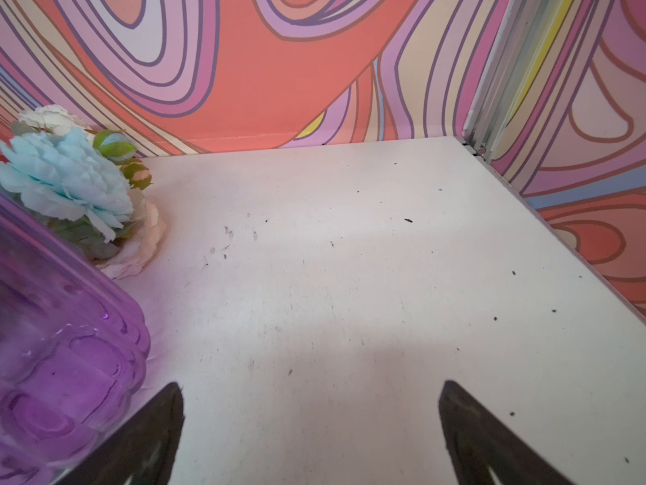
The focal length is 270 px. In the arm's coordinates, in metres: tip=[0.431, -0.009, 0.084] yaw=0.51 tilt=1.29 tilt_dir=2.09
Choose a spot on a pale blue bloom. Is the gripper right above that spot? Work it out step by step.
Pale blue bloom: at (70, 184)
Spot straight below the gripper: (308, 451)
Error right in the image ≈ -0.142 m
Error up in the image ≈ 0.111 m
Image right, in the arm's axes = (cos(yaw), sin(yaw)) = (cos(0.51), sin(0.51)) = (0.873, 0.488)
Image up, in the arm's axes = (-sin(yaw), cos(yaw)) = (-0.488, 0.873)
Move = error right * image right + error up * image up = -0.142 * (0.873, 0.488) + 0.111 * (-0.488, 0.873) = (-0.178, 0.028) m
Target = tip + move = (0.431, -0.009) + (-0.178, 0.028) = (0.253, 0.019) m
Distance to move = sqrt((-0.178)^2 + 0.028^2) = 0.180 m
Lined up (within 0.02 m)? 0.180 >= 0.02, so no
